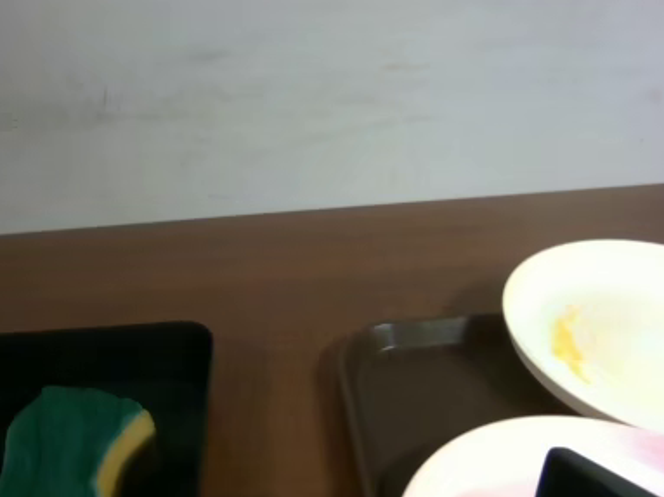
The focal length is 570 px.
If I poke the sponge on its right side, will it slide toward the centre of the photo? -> no
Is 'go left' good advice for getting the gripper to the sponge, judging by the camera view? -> yes
